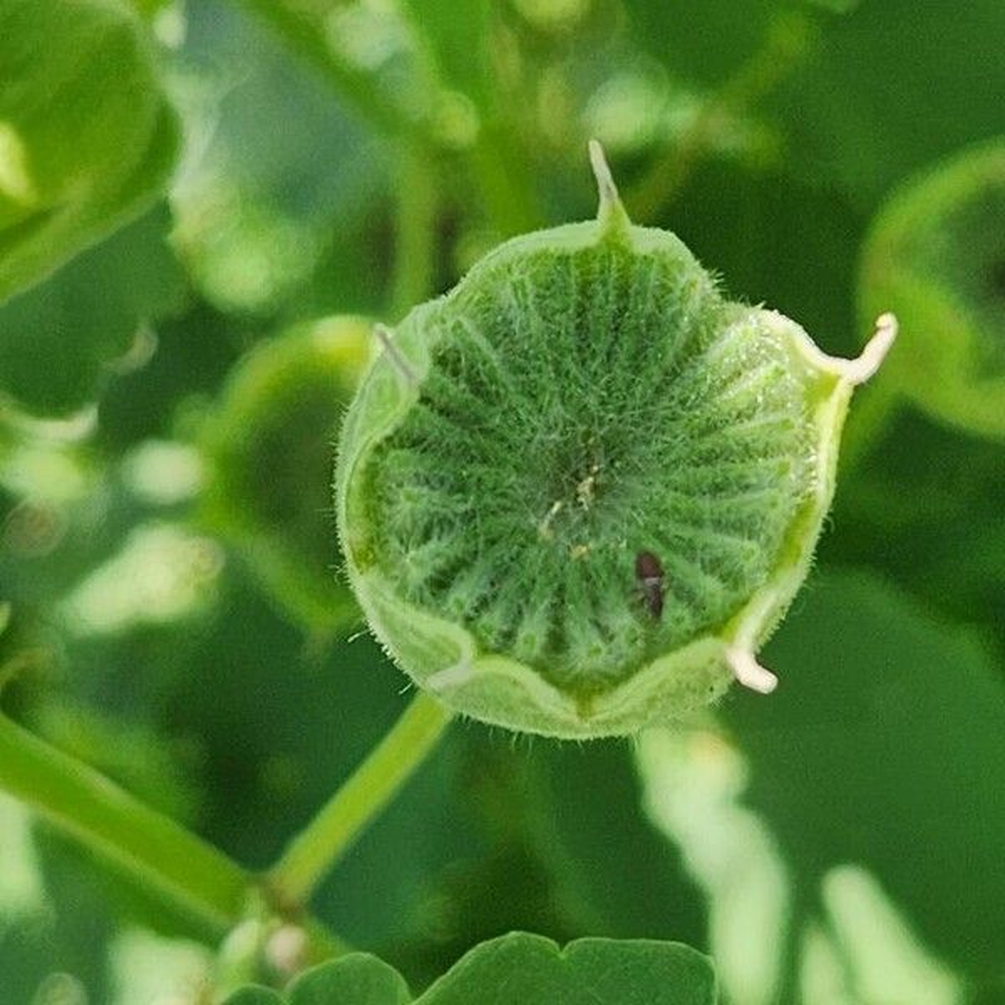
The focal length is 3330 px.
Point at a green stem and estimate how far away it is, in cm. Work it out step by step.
Position in the image: (359, 799)
Opposite edges: (278, 895), (439, 704)
Size in the image = sqrt((439 - 278)**2 + (895 - 704)**2) = 250 px
Real size ~ 1.1 cm
Distance from the camera = focal length * real size / size in the image = 3330 * 1.1 / 250 = 14.7 cm
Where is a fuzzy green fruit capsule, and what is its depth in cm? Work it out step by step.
Position in the image: (588, 481)
Opposite edges: (427, 687), (724, 300)
Size in the image = sqrt((724 - 427)**2 + (687 - 300)**2) = 488 px
Real size ~ 1.9 cm
Distance from the camera = focal length * real size / size in the image = 3330 * 1.9 / 488 = 13.0 cm
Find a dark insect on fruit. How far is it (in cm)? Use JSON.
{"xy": [650, 582], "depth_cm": 12.7}
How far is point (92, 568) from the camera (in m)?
0.196
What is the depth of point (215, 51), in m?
0.200
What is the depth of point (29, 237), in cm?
15.0
